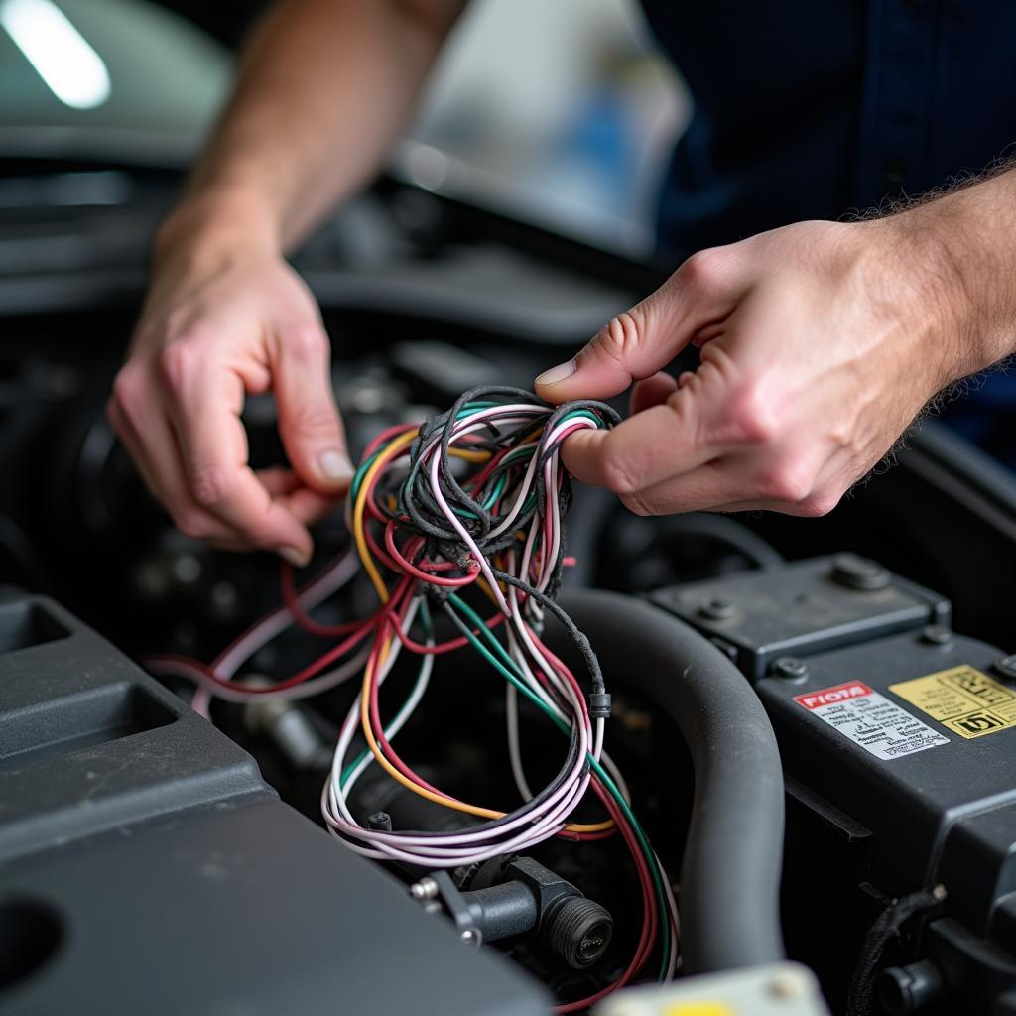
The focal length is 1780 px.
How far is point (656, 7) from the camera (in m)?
1.01
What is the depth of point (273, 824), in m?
0.58
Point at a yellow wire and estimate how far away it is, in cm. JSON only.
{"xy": [383, 654], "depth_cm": 69.4}
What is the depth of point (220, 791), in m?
0.61
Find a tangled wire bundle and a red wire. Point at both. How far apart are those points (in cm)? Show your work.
Tangled wire bundle: at (422, 574), depth ≈ 64.9 cm
Red wire: at (424, 574), depth ≈ 64.9 cm
Offset across the image ≈ 0.1 cm
Depth offset = 64.9 − 64.9 = 0.0 cm
Straight-line distance = √(offset across the image² + depth offset²) = √(0.1² + 0.0²) = 0.1 cm
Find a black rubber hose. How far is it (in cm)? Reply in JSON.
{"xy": [718, 766], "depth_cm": 61.5}
